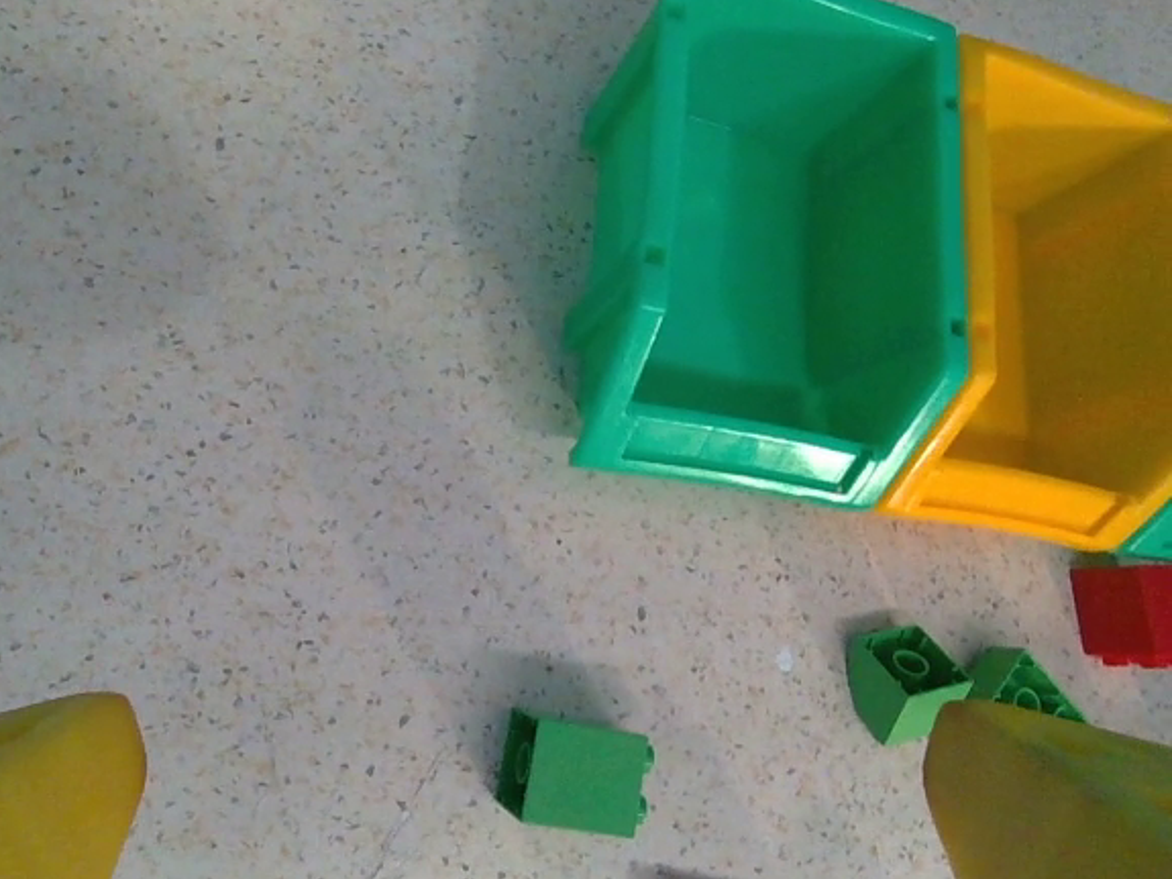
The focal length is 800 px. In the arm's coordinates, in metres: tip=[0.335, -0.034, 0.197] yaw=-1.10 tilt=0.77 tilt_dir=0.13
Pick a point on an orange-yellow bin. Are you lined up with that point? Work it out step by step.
Orange-yellow bin: at (1052, 445)
Going straight down, the gripper lands at: (362, 679)
Error right in the image ≈ 0.299 m
Error up in the image ≈ 0.099 m
Image right, in the arm's axes = (cos(yaw), sin(yaw)) = (cos(-1.10), sin(-1.10)) = (0.454, -0.891)
Image up, in the arm's axes = (-sin(yaw), cos(yaw)) = (0.891, 0.454)
Move = error right · image right + error up · image up = 0.299 · (0.454, -0.891) + 0.099 · (0.891, 0.454) = (0.224, -0.221) m
New position = tip + move = (0.335, -0.034) + (0.224, -0.221) = (0.559, -0.255) m
Length of the move = √(0.224² + (-0.221)²) = 0.315 m
Lined up (within 0.02 m)? 0.315 ≥ 0.02, so no
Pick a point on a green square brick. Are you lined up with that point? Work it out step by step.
Green square brick: at (1005, 674)
Going straight down, the gripper lands at: (362, 679)
Error right in the image ≈ 0.250 m
Error up in the image ≈ 0.000 m
Image right, in the arm's axes = (cos(yaw), sin(yaw)) = (cos(-1.10), sin(-1.10)) = (0.454, -0.891)
Image up, in the arm's axes = (-sin(yaw), cos(yaw)) = (0.891, 0.454)
Move = error right · image right + error up · image up = 0.250 · (0.454, -0.891) + 0.000 · (0.891, 0.454) = (0.114, -0.223) m
New position = tip + move = (0.335, -0.034) + (0.114, -0.223) = (0.449, -0.257) m
Length of the move = √(0.114² + (-0.223)²) = 0.250 m
Lined up (within 0.02 m)? 0.250 ≥ 0.02, so no
